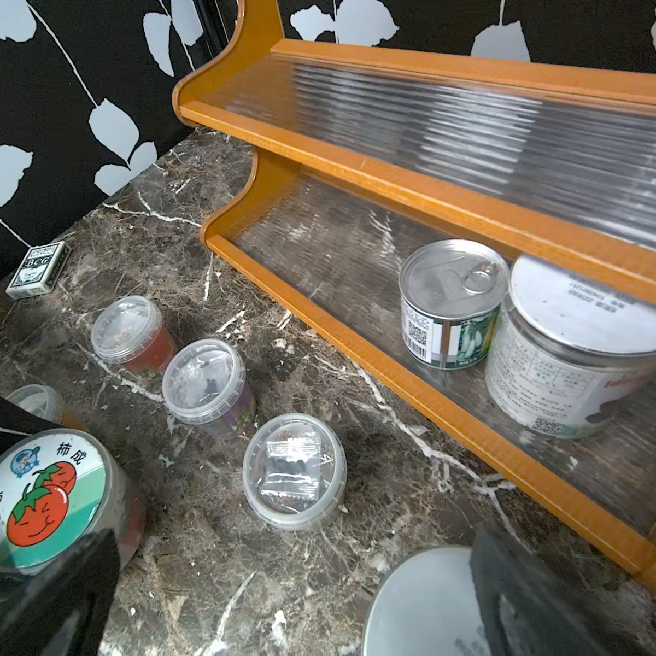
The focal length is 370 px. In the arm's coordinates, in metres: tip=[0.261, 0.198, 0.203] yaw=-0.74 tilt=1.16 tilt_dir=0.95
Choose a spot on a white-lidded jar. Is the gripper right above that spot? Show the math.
White-lidded jar: at (296, 474)
Where the gripper would land: (364, 615)
Offset right in the picture ≈ -0.031 m
Offset up in the picture ≈ 0.067 m
Picture right, in the arm's axes = (cos(yaw), sin(yaw)) = (cos(-0.74), sin(-0.74)) = (0.738, -0.674)
Picture up, in the arm's axes = (-sin(yaw), cos(yaw)) = (0.674, 0.738)
Move = offset right × picture right + offset up × picture up = -0.031 × (0.738, -0.674) + 0.067 × (0.674, 0.738) = (0.022, 0.070) m
Goal = tip + move = (0.261, 0.198) + (0.022, 0.070) = (0.283, 0.268) m
Length of the move = √(0.022² + 0.070²) = 0.073 m
Lined up (within 0.02 m)? 0.073 ≥ 0.02, so no
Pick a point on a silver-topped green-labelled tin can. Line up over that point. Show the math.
Silver-topped green-labelled tin can: at (456, 274)
Where the gripper would land: (364, 615)
Offset right in the picture ≈ 0.098 m
Offset up in the picture ≈ 0.185 m
Picture right, in the arm's axes = (cos(yaw), sin(yaw)) = (cos(-0.74), sin(-0.74)) = (0.738, -0.674)
Picture up, in the arm's axes = (-sin(yaw), cos(yaw)) = (0.674, 0.738)
Move = offset right × picture right + offset up × picture up = 0.098 × (0.738, -0.674) + 0.185 × (0.674, 0.738) = (0.197, 0.070) m
Goal = tip + move = (0.261, 0.198) + (0.197, 0.070) = (0.458, 0.268) m
Length of the move = √(0.197² + 0.070²) = 0.209 m
Lined up before the move (within 0.02 m)? 0.209 ≥ 0.02, so no
